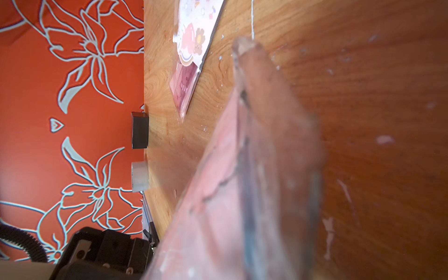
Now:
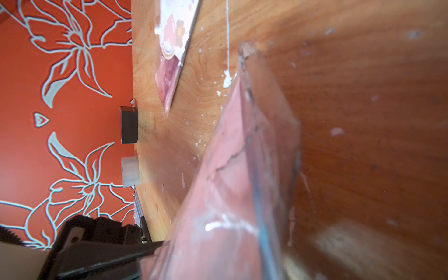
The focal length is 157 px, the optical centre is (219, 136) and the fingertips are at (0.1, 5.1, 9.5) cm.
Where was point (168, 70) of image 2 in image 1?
[185, 77]
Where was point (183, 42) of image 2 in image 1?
[203, 50]
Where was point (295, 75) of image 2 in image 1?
[332, 81]
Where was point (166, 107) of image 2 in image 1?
[181, 113]
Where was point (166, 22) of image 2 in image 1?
[185, 30]
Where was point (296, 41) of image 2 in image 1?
[333, 48]
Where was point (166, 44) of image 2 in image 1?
[184, 52]
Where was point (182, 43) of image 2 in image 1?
[201, 51]
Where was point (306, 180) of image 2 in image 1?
[347, 190]
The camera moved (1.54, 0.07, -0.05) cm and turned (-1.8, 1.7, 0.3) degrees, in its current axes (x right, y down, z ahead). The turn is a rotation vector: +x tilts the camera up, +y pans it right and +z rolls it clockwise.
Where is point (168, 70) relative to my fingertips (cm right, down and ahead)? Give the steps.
Match in image 1: (185, 77)
Lens distortion: small
Corrected for the turn = (185, 77) rotated by (1.8, -1.7, -0.3) degrees = (179, 71)
Disparity in x = 179 - 168 = 11 px
Pixels from centre = 179 - 219 = -40 px
Depth = (focal length * move right - pixels from centre * move ahead) / disparity = (157 * 1.54 - (-40) * (-0.05)) / 11 = (241.78 - 2) / 11 = 239.78 / 11 = 21.8 cm
Right of the camera ≈ -7.1 cm
Down from the camera ≈ -8.5 cm
From the fingertips = (right, down, depth) - fingertips = (-7.1, -8.5, 21.8) - (0.1, 5.1, 9.5) = (-7.2, -13.6, 12.3) cm
Would closing now pinch that exact spot? no
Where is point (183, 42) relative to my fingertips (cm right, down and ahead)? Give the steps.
Match in image 1: (203, 50)
Lens distortion: small
Corrected for the turn = (203, 50) rotated by (1.8, -1.7, -0.3) degrees = (197, 43)
Disparity in x = 197 - 183 = 14 px
Pixels from centre = 197 - 219 = -22 px
Depth = (focal length * move right - pixels from centre * move ahead) / disparity = (157 * 1.54 - (-22) * (-0.05)) / 14 = (241.78 - 1.1) / 14 = 240.68 / 14 = 17.2 cm
Right of the camera ≈ -3.9 cm
Down from the camera ≈ -9.6 cm
From the fingertips = (right, down, depth) - fingertips = (-3.9, -9.6, 17.2) - (0.1, 5.1, 9.5) = (-4.0, -14.7, 7.7) cm
Would closing now pinch that exact spot? no
